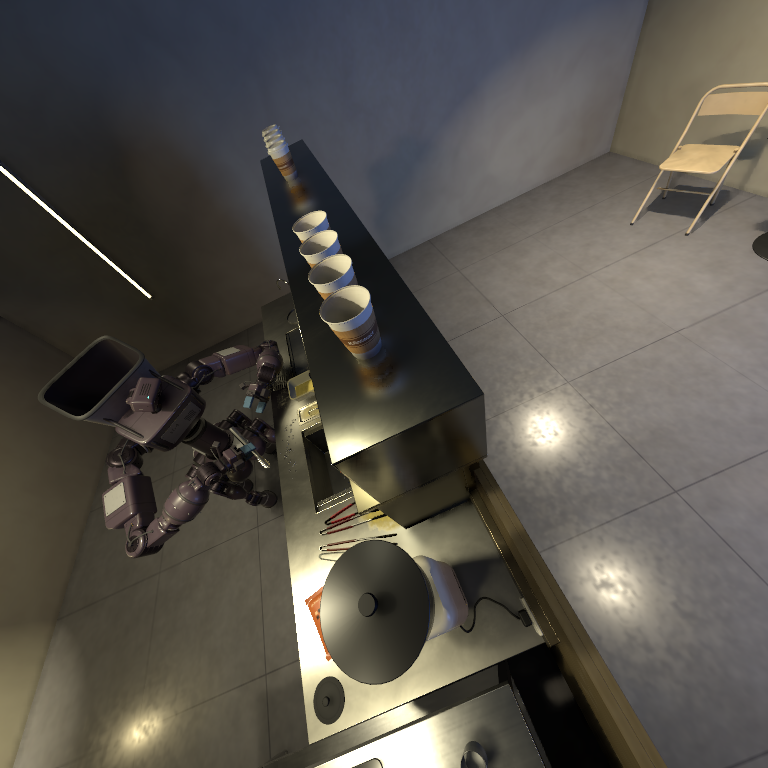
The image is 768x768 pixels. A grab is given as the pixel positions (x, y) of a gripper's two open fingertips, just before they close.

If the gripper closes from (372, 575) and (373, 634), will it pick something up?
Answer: Yes

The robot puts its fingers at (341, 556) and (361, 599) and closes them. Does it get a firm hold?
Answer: No

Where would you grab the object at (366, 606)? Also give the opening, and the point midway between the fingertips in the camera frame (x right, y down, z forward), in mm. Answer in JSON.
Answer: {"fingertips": [[370, 585], [371, 624]], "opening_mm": 51, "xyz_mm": [-21, 356, 482]}

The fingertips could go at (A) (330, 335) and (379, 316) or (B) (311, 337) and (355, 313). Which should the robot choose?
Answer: A

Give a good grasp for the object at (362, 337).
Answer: [[334, 340], [380, 315]]

